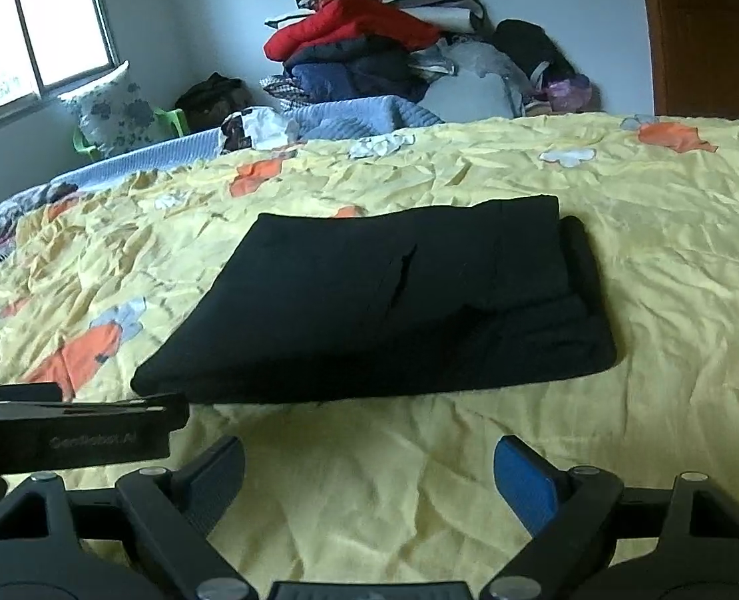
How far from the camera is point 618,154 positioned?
0.466m

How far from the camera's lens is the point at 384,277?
1.009 feet

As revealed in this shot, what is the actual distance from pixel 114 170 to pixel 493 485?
1565 millimetres

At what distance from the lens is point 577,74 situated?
1.918 m

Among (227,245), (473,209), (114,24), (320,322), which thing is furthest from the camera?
(114,24)

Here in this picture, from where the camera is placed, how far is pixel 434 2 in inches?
70.67

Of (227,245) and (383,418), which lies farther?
(227,245)

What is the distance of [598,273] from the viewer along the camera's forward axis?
11.51 inches

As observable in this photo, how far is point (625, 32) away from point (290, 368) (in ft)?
7.705

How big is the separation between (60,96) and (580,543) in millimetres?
2603

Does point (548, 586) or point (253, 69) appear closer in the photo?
point (548, 586)

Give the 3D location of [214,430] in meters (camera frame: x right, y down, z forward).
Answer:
(-0.084, 0.070, 0.253)

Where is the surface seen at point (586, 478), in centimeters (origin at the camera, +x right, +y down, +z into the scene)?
(4.4, 3.6, 8.9)

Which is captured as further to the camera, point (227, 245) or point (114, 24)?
point (114, 24)

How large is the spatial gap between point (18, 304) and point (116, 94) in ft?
6.478

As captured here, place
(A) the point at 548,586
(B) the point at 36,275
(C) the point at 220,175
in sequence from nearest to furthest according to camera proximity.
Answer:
(A) the point at 548,586
(B) the point at 36,275
(C) the point at 220,175

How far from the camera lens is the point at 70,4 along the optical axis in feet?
6.438

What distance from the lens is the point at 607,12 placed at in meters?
1.804

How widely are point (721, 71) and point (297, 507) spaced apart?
2458mm

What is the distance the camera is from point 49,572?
5.0cm

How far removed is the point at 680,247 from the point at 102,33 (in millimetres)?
2904

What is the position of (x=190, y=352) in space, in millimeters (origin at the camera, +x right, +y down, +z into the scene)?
(-109, 31, 289)

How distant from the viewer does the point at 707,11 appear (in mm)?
1539
